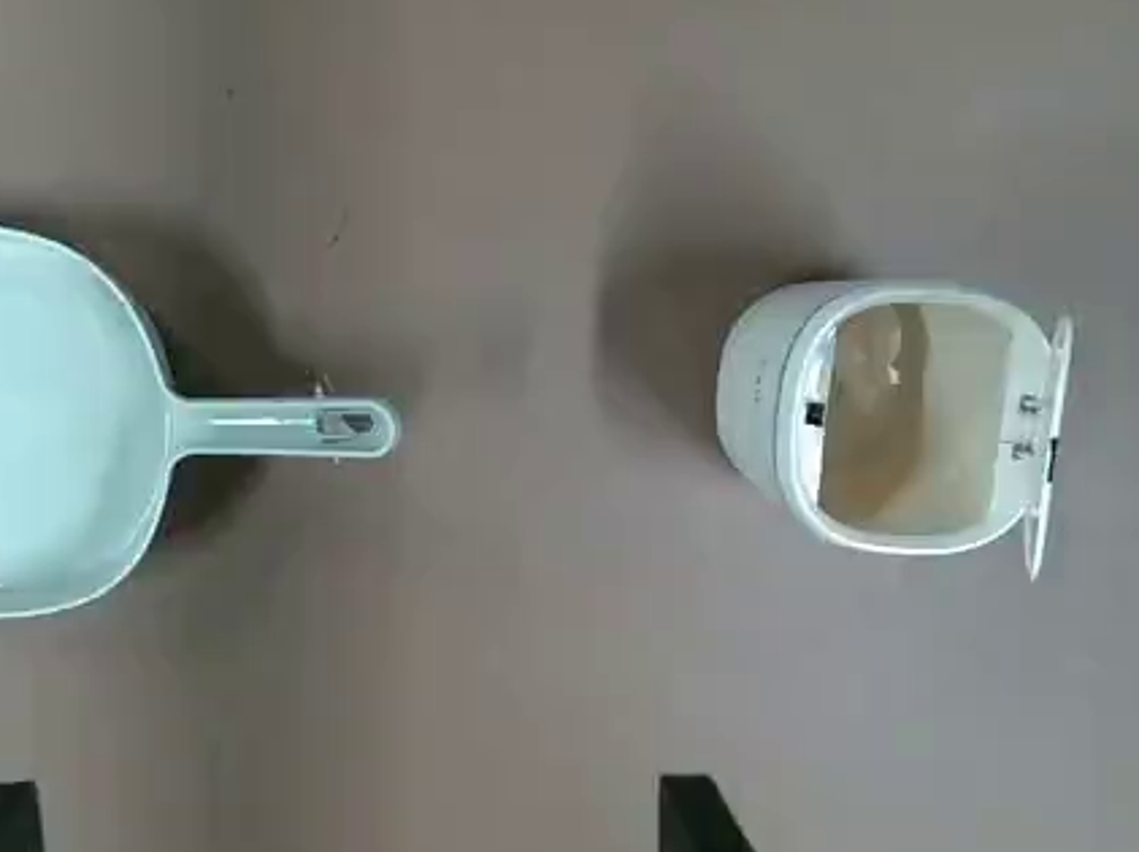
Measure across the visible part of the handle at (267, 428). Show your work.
True size ~ 12.2 cm
Endpoints: (177, 428), (399, 428)
Size in the image = 399 - 177 = 222 px
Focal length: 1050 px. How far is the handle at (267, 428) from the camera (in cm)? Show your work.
Distance = focal length * true size / size in the image = 1050 * 12.2 / 222 = 57.7 cm
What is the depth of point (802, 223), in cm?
60.8
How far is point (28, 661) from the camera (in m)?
0.65
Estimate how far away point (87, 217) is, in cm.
60.8
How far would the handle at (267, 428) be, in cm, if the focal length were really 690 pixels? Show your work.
Distance = focal length * true size / size in the image = 690 * 12.2 / 222 = 37.9 cm
